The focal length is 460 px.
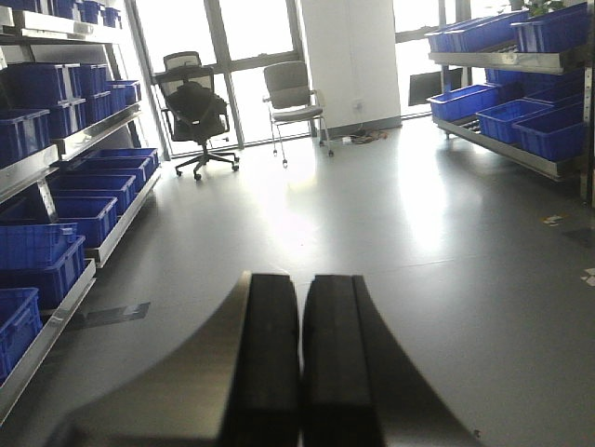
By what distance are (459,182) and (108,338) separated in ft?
7.408

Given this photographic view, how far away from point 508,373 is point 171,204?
2740mm

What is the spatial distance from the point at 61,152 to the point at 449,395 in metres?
1.866

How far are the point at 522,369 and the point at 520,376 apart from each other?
3.6 cm

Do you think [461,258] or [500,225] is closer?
[461,258]

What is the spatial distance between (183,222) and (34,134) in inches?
55.69

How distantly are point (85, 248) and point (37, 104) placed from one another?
70.7 cm

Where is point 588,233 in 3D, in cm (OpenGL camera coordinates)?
(136.3, -14.1, -208.2)

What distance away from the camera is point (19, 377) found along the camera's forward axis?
4.649 ft

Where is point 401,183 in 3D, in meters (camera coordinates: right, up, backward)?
(0.789, 0.125, -3.162)

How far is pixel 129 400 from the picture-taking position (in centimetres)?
6.7

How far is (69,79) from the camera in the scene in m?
2.220

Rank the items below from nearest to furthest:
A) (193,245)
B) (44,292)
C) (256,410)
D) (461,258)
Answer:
(256,410) < (44,292) < (461,258) < (193,245)

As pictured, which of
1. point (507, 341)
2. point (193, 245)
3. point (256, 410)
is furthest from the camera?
point (193, 245)

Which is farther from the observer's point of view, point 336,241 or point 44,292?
point 336,241

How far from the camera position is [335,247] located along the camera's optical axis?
2375 millimetres

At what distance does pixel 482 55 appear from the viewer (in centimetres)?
299.5

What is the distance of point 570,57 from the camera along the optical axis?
2246 millimetres

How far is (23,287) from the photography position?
1730 mm

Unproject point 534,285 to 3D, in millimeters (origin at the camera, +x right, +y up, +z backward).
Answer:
(950, -320, -1773)

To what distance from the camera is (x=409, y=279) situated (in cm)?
195.1

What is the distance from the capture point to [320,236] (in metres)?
2.540
